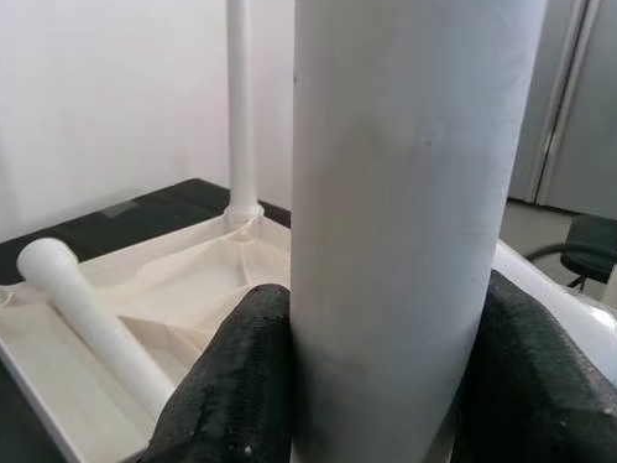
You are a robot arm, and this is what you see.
Tell me how far into the scene pixel (517, 113) sits, measured from the camera. (Unit: cm) A rough figure will do. Answer: 6 cm
More than 10 cm between the camera and pixel (413, 390)? Answer: no
How far does pixel (464, 177) lie from the point of view of this shot? (Unit: cm) A rough figure will do. Answer: 6 cm
camera to pixel (395, 52) distance pls
(Unit: cm) A rough figure will do. Answer: 6 cm
